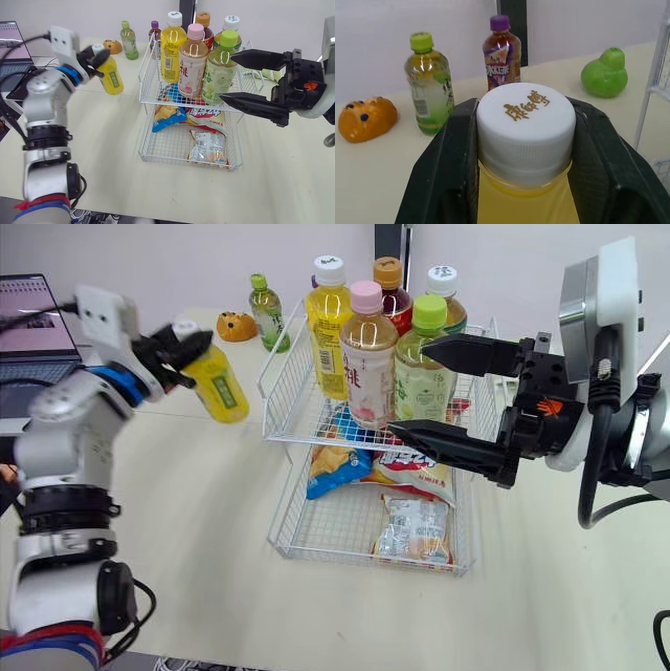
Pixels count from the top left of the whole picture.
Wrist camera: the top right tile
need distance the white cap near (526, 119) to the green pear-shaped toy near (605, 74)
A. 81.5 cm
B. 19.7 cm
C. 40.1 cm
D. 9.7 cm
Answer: C
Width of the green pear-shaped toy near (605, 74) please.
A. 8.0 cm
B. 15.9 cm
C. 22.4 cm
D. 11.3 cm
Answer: A
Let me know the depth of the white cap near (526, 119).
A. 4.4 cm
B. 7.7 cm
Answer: B
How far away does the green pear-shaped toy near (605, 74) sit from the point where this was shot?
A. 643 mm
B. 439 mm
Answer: B
